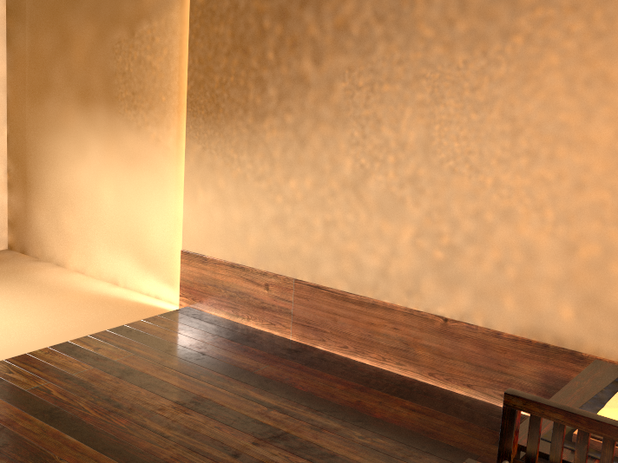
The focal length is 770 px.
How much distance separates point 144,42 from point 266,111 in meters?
1.03

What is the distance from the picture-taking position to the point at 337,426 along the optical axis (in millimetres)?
3010

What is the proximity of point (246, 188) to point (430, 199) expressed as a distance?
1.05 meters

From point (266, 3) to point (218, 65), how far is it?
17.3 inches

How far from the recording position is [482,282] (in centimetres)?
329

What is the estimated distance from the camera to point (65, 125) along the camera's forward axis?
485 centimetres

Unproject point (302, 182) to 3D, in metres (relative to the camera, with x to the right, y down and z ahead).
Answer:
(-0.03, -0.24, 3.77)

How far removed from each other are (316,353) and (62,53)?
257cm

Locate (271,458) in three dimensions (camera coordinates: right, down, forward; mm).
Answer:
(-134, 794, 2726)

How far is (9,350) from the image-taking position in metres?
3.63

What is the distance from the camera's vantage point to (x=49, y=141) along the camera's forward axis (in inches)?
196

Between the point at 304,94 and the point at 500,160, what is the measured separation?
1022 mm

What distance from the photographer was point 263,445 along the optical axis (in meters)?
2.81

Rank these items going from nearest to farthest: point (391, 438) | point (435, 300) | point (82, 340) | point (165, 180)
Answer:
point (391, 438), point (435, 300), point (82, 340), point (165, 180)

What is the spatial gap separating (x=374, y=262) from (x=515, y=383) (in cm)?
80

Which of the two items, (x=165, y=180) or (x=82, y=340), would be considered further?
(x=165, y=180)

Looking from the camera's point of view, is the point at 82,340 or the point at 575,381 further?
the point at 82,340

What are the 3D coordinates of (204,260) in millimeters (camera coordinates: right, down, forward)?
(-576, 160, 4216)

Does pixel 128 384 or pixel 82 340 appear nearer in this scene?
pixel 128 384

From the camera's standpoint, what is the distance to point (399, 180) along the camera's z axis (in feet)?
11.3

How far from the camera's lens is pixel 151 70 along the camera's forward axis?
172 inches

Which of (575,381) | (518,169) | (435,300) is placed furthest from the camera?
(435,300)

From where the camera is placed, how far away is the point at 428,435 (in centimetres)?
299
